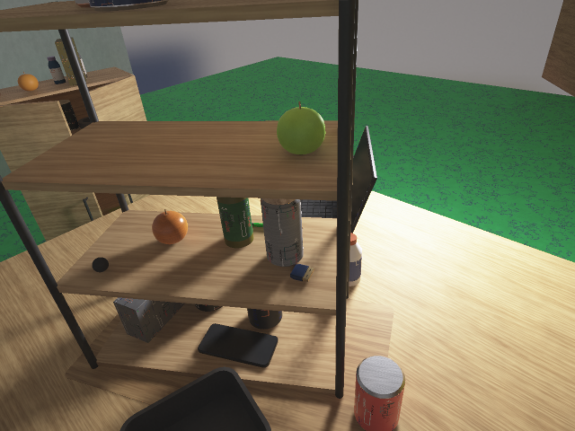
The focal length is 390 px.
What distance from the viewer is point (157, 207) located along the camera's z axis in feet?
4.177

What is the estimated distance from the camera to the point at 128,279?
659 mm

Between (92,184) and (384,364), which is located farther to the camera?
(384,364)

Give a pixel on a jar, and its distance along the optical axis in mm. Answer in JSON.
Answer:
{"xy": [282, 231], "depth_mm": 614}

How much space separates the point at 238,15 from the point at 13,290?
0.959m

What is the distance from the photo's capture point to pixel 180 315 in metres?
0.853

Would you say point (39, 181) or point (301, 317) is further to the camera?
point (301, 317)

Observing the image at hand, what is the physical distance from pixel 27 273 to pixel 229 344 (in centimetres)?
63.9

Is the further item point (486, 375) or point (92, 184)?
point (486, 375)

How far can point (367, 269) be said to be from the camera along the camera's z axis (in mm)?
961

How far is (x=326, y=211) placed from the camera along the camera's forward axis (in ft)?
3.835

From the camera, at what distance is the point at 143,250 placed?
0.724m

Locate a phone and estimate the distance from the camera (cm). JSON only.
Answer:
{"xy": [239, 345], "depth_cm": 76.7}

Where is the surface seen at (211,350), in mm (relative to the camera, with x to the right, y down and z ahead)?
(-148, 264, 761)

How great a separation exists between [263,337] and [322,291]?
0.775 feet

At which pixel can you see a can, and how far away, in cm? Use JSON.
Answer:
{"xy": [378, 393], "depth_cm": 57.1}

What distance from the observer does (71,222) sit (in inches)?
67.09

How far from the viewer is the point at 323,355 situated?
746 mm

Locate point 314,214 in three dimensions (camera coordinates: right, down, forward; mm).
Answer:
(79, -4, 1161)

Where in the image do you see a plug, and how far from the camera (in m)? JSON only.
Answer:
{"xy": [302, 272], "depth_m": 0.634}

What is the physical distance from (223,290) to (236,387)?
18.4 cm
